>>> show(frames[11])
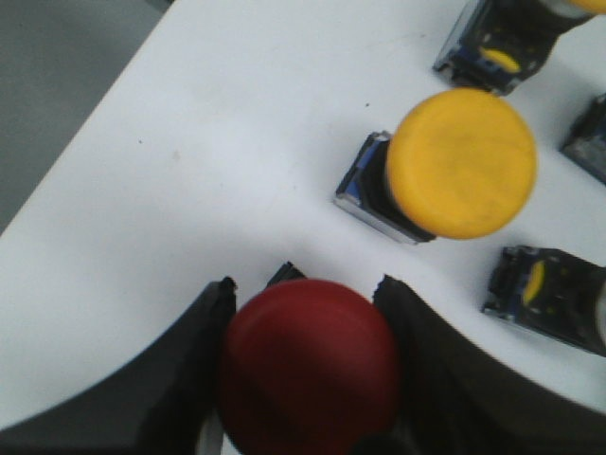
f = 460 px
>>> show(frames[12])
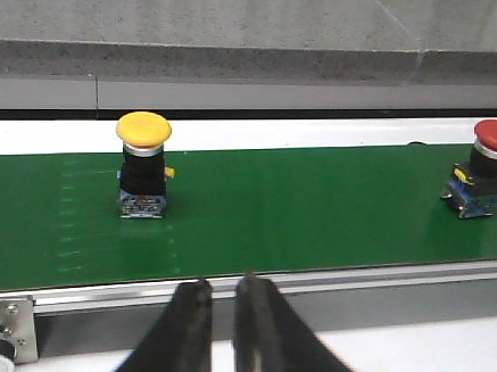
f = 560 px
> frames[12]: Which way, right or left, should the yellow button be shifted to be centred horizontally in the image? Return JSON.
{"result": "right"}
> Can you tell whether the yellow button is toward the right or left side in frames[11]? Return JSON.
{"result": "right"}
